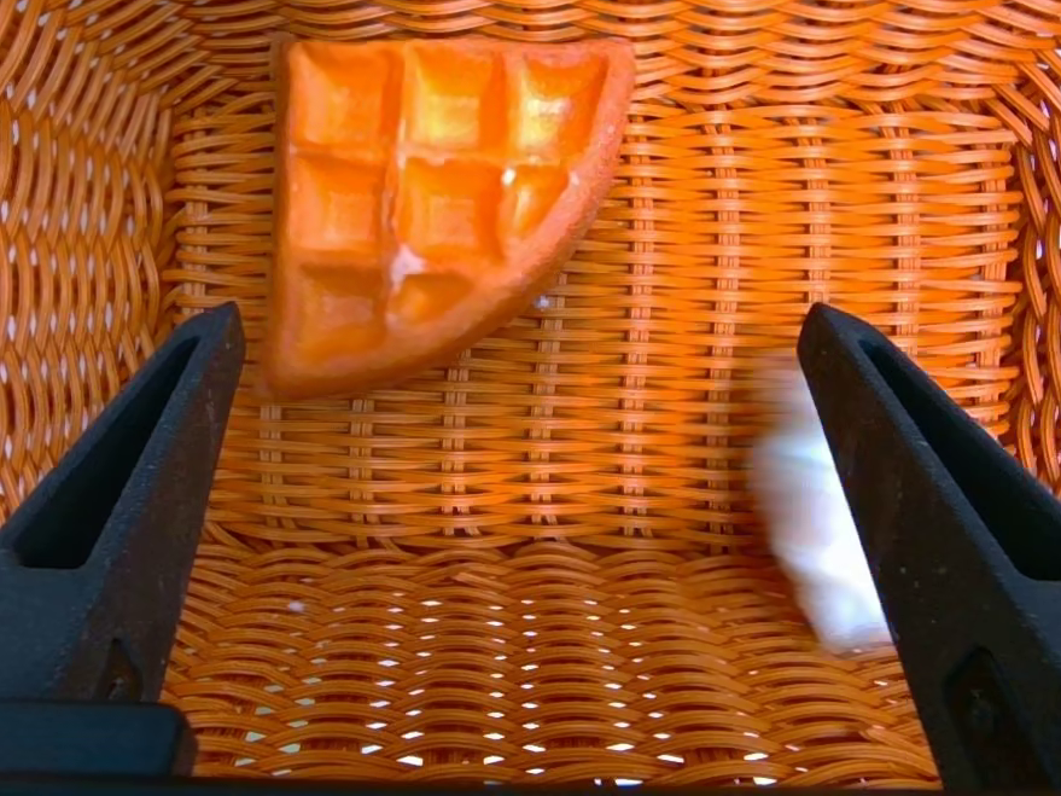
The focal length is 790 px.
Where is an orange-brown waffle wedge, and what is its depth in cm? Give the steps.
Position in the image: (426, 203)
Opposite edges: (440, 360), (458, 40)
Size in pixels = √((458 - 440)² + (360 - 40)²) = 321 px
Physical size ≈ 7.2 cm
Depth = focal length · physical size / size in pixels = 790 · 7.2 / 321 = 17.7 cm
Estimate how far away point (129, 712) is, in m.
0.056
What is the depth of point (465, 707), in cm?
15.7
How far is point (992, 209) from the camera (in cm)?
20.1
